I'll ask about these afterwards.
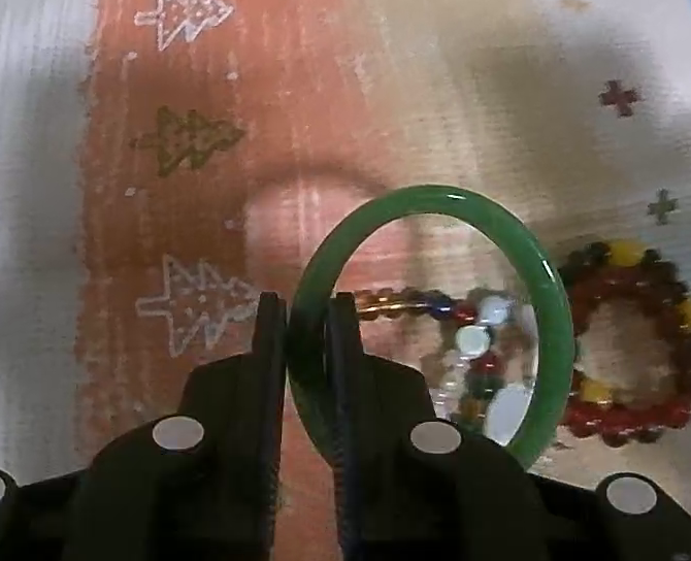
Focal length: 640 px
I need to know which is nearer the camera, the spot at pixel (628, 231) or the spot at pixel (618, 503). Pretty sure it's the spot at pixel (618, 503).
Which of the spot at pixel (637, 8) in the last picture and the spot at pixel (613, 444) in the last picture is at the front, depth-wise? Going with the spot at pixel (613, 444) in the last picture.
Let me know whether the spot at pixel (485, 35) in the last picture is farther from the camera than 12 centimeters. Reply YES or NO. YES
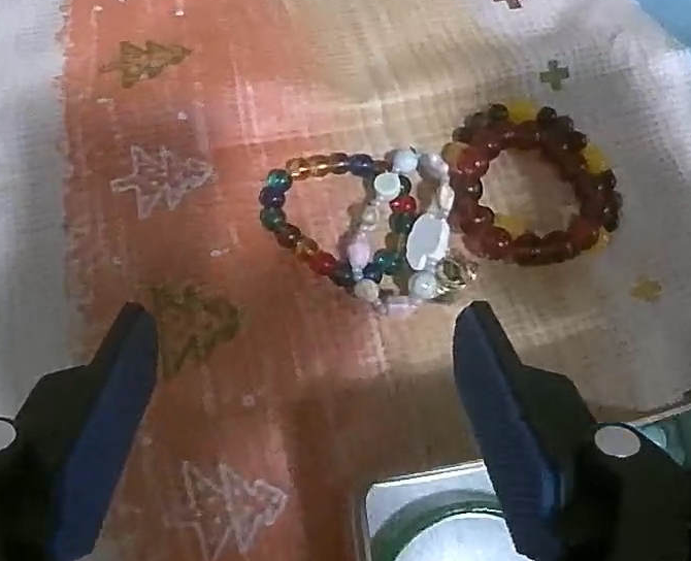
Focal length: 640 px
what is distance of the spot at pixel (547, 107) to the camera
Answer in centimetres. 28 centimeters or so.
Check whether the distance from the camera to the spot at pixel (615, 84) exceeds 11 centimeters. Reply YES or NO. YES
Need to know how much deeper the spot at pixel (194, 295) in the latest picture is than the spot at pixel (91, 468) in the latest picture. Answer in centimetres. 15 centimeters behind.
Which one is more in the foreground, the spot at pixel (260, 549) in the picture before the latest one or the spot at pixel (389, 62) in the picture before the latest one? That's the spot at pixel (260, 549) in the picture before the latest one.
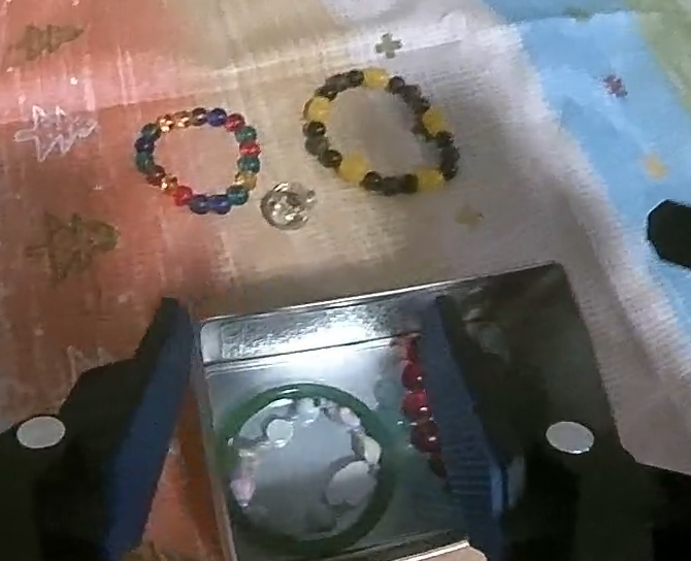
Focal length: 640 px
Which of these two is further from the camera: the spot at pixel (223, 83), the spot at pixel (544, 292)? The farther one is the spot at pixel (223, 83).
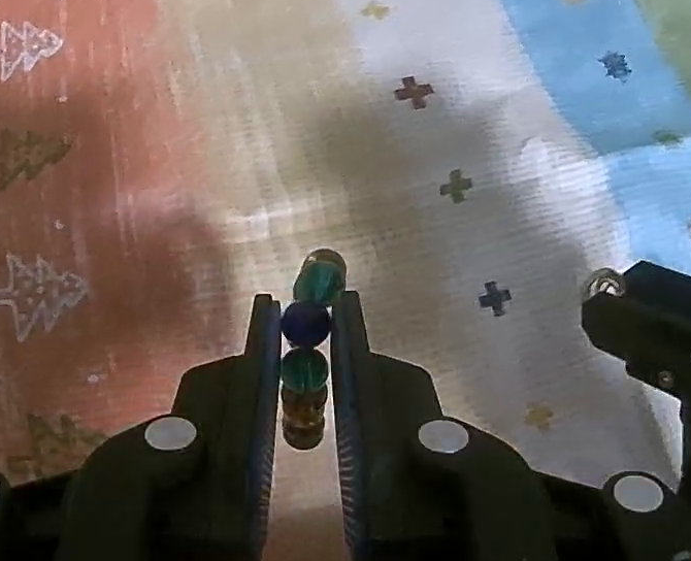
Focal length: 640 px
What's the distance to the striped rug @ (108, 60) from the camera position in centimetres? 28 centimeters from the camera.
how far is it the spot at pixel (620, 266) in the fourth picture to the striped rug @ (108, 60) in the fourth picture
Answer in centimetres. ~27 centimeters
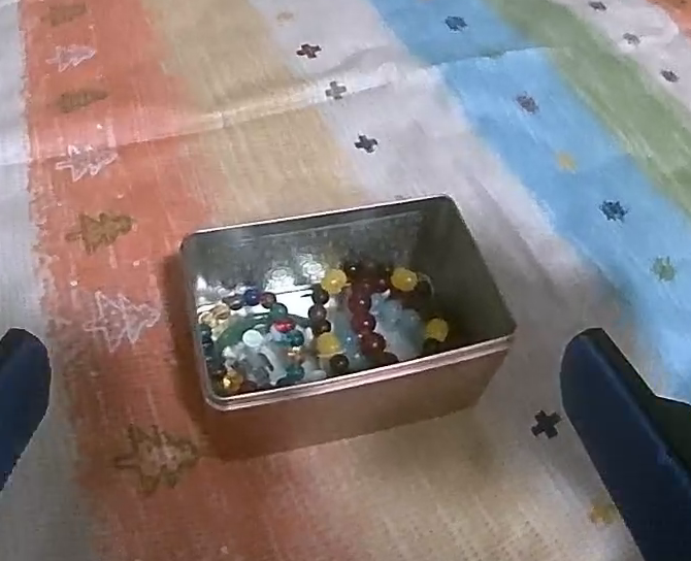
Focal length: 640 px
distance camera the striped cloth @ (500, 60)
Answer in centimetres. The depth is 50 centimeters.
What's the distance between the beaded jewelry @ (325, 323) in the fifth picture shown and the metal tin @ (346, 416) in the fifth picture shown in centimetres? Roughly 7 centimeters in a straight line.
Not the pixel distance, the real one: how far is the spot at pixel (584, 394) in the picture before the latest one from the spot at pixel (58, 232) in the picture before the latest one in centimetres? Estimated: 24 centimeters.
